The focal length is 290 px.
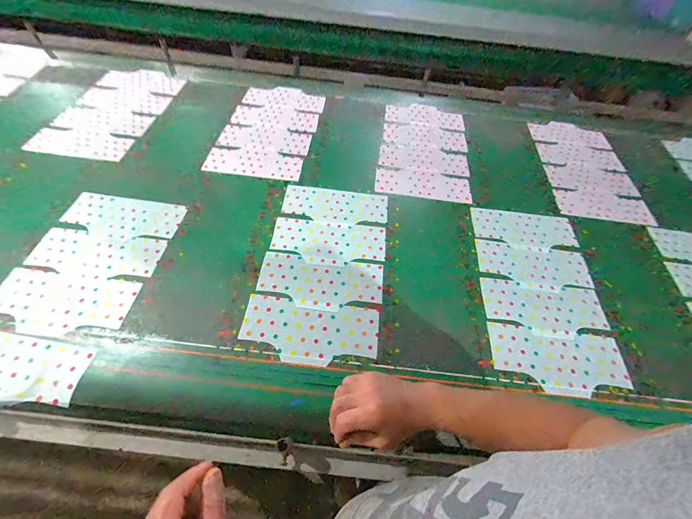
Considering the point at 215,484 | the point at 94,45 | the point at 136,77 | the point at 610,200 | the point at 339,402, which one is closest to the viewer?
the point at 215,484

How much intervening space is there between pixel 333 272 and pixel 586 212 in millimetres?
798

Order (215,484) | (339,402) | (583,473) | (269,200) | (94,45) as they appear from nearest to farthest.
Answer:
(583,473)
(215,484)
(339,402)
(269,200)
(94,45)

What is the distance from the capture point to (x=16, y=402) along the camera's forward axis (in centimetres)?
52.2

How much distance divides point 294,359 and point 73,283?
52.8 centimetres

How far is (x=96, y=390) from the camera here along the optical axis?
546 millimetres

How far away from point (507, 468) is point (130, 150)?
117.2 cm

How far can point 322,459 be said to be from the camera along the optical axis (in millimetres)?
516

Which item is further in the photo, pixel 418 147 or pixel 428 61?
pixel 428 61

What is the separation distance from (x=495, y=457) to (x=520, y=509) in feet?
0.287

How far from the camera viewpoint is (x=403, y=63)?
52.04 inches

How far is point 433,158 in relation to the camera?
985mm

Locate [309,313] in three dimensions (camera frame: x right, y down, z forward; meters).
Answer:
(-0.079, 0.117, 0.640)

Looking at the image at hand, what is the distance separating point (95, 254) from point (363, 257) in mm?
639

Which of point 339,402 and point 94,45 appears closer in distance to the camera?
point 339,402

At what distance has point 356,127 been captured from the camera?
1036 millimetres

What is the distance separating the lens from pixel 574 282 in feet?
2.421

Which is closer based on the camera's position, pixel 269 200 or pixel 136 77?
pixel 269 200

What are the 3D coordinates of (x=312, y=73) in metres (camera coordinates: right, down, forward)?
(-0.147, -0.819, 1.293)

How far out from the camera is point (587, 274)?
0.752 m

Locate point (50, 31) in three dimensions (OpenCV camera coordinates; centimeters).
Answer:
(-133.2, -103.0, 132.6)

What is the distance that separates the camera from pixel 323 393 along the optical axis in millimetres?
568

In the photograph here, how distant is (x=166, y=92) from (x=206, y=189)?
57.8 centimetres
